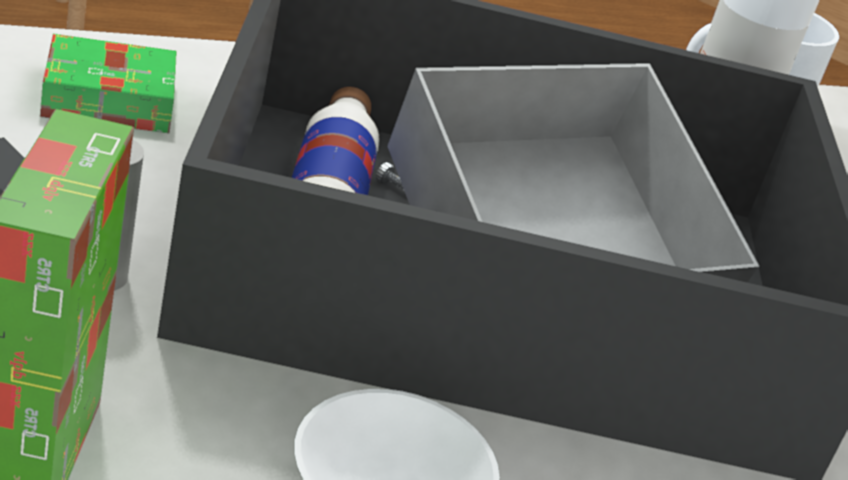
* **est. distance the box at (110, 82) to the bolt at (388, 175):** 20.4cm
* **the bolt at (388, 175) distance to camera:** 100.2cm
* **the spot at (635, 236) distance from lens:** 96.7cm
* **estimated depth of the box at (110, 82):** 98.8cm
* **the spot at (386, 147) depth value:** 105.0cm
* **the spot at (430, 409) ↔ the spot at (323, 152) distance:** 22.1cm
